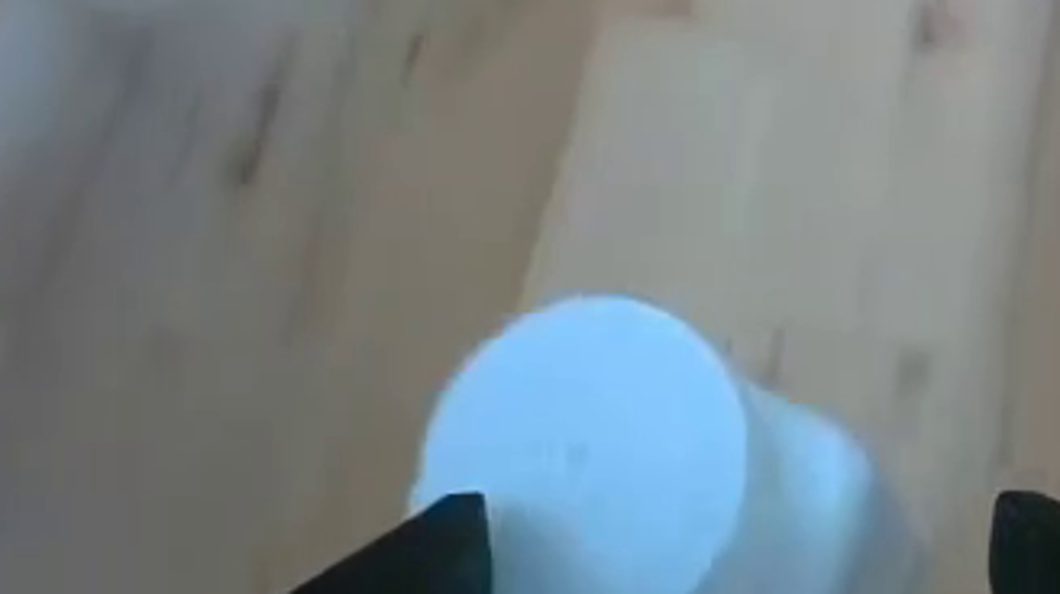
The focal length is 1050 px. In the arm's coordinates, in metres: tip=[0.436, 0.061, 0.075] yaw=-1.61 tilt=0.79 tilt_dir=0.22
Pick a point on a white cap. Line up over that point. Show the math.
White cap: at (628, 498)
Going straight down, the gripper lands at: (740, 545)
Offset right in the image ≈ -0.010 m
Offset up in the image ≈ 0.005 m
Image right, in the arm's axes = (cos(yaw), sin(yaw)) = (cos(-1.61), sin(-1.61)) = (-0.039, -0.999)
Image up, in the arm's axes = (-sin(yaw), cos(yaw)) = (0.999, -0.039)
Move = offset right * image right + offset up * image up = -0.010 * (-0.039, -0.999) + 0.005 * (0.999, -0.039) = (0.005, 0.010) m
Goal = tip + move = (0.436, 0.061) + (0.005, 0.010) = (0.441, 0.071) m
Distance to move = sqrt(0.005^2 + 0.010^2) = 0.011 m
Lined up before moving (within 0.02 m)? 0.011 < 0.02, so yes
